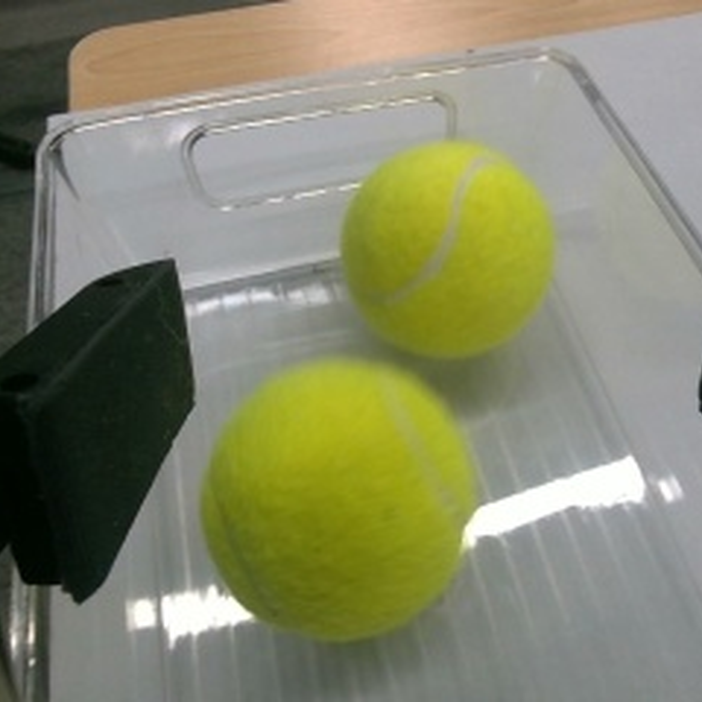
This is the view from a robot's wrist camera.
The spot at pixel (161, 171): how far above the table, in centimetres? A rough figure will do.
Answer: 5cm
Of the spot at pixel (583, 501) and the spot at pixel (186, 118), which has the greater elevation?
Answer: the spot at pixel (186, 118)
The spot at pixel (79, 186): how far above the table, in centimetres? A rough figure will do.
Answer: 6cm
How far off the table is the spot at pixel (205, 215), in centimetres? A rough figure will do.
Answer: 2cm
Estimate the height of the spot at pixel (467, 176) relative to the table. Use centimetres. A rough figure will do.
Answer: 6cm
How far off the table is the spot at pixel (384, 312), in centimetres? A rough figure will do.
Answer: 4cm
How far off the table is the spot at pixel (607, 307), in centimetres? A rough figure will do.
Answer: 0cm
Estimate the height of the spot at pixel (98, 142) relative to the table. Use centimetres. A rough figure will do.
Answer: 7cm
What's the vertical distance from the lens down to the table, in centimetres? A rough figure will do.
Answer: 19cm
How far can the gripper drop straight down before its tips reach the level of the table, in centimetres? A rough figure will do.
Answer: 10cm
